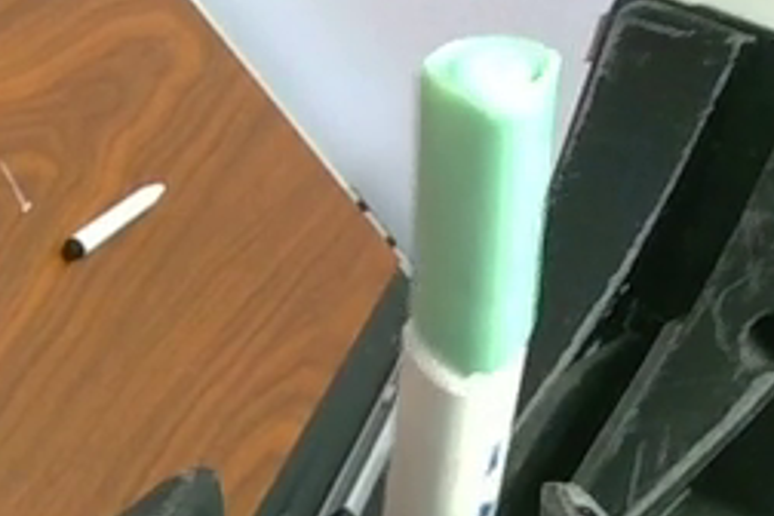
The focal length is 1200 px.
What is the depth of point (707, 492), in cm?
20.1
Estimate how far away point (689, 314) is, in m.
0.18
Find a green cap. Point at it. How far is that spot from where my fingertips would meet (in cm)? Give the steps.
Where the fingertips would meet: pixel (373, 506), depth ≈ 14.8 cm
Green cap: pixel (486, 142), depth ≈ 10.2 cm
Ahead = object depth - fingertip depth = 10.2 - 14.8 = -4.6 cm
Right of the fingertips ≈ 1.2 cm
Down from the fingertips ≈ -3.9 cm
Total distance = √(ahead² + right² + down²) = √((-4.6)² + 1.2² + (-3.9)²) = 6.1 cm
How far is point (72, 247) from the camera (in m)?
0.52
